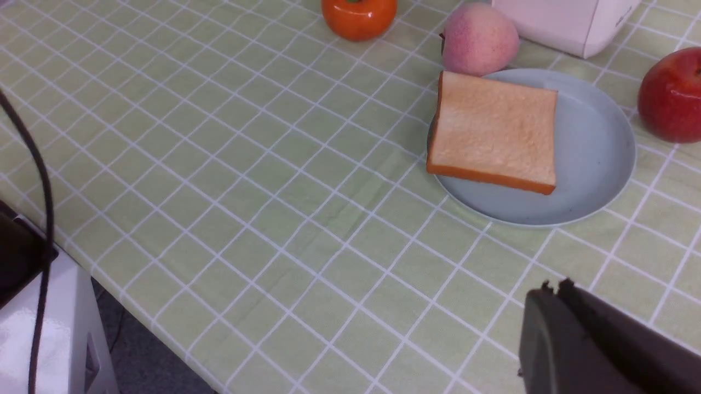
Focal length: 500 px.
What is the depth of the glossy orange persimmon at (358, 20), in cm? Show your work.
Physical span ≈ 7.9 cm
Opposite edges: (325, 20), (392, 20)
Span in the image = 392 - 325 = 67 px
Depth = focal length * physical span / span in the image = 500 * 7.9 / 67 = 59.0 cm
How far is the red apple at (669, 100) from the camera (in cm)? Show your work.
Physical span ≈ 7.5 cm
Opposite edges: (669, 54), (669, 141)
Span in the image = 141 - 54 = 87 px
Depth = focal length * physical span / span in the image = 500 * 7.5 / 87 = 43.1 cm
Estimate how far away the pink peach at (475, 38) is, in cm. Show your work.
Physical span ≈ 7.5 cm
Opposite edges: (444, 37), (519, 41)
Span in the image = sqrt((519 - 444)^2 + (41 - 37)^2) = 75 px
Depth = focal length * physical span / span in the image = 500 * 7.5 / 75 = 50.0 cm
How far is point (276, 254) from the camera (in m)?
0.468
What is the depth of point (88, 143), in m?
0.595
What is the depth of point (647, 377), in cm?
7.8
